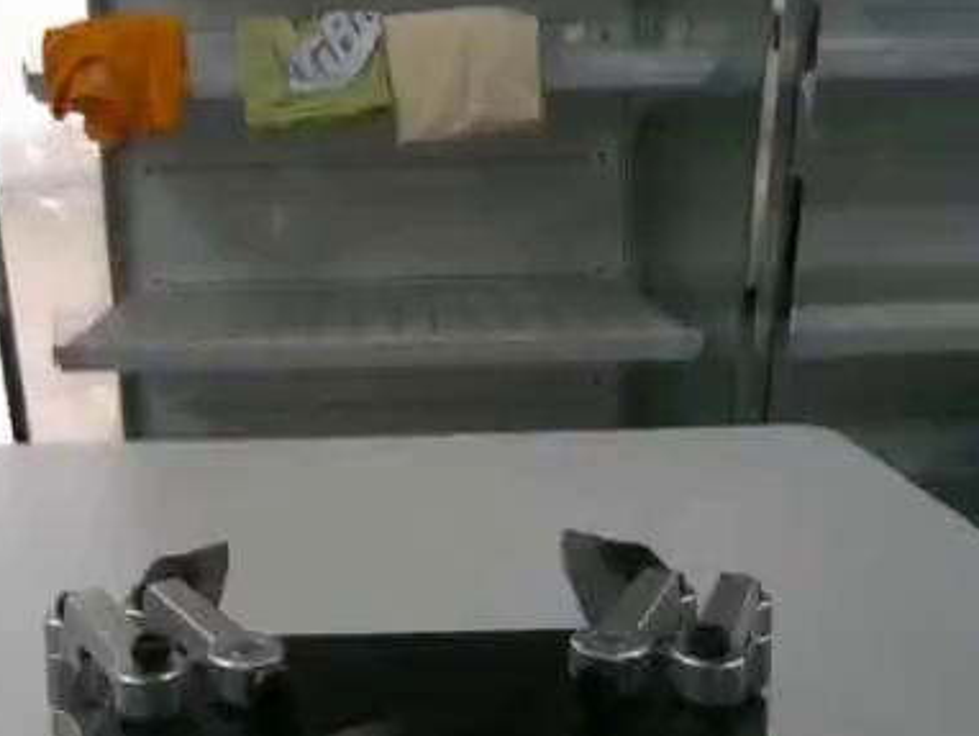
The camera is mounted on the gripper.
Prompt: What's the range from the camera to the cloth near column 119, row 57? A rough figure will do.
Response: Around 42 inches.

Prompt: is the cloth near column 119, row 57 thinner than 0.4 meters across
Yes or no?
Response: Yes.

